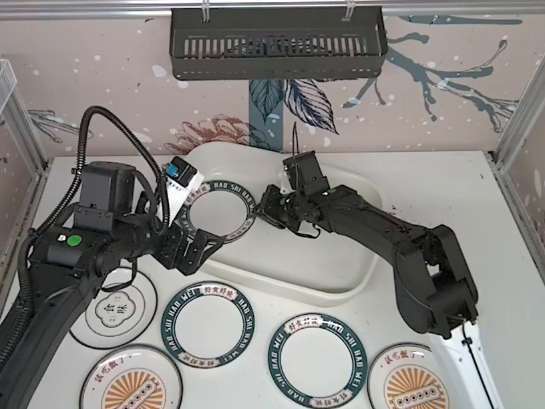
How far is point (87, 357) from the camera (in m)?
0.905
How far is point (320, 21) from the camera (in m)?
0.950
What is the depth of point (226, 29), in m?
0.947
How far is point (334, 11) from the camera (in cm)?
94.3
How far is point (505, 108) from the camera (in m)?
1.171
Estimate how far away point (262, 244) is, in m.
1.030
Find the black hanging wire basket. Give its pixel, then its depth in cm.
(259, 41), 108.2 cm
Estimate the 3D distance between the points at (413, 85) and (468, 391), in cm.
71.0
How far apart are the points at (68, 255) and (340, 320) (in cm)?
58.2
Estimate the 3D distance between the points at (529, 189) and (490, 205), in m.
0.106
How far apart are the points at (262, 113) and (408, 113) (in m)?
0.355
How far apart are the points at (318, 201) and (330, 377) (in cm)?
31.9
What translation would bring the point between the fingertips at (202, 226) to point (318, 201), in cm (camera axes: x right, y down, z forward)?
19.6, -3.9, 6.4
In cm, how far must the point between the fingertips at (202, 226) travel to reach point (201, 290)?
25.3
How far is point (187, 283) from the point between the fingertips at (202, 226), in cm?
26.9
